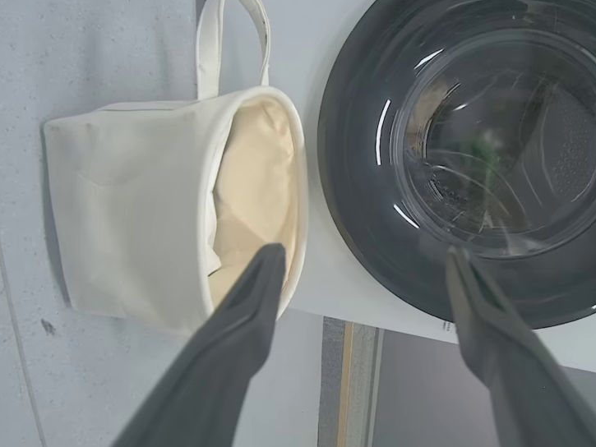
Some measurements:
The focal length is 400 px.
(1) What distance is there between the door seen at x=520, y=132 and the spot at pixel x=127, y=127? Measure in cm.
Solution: 47.8 cm
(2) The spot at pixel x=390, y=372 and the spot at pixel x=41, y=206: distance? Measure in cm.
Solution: 163.2 cm
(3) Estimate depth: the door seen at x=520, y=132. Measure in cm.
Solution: 50.6 cm
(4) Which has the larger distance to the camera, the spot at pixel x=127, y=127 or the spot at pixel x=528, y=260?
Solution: The spot at pixel x=528, y=260
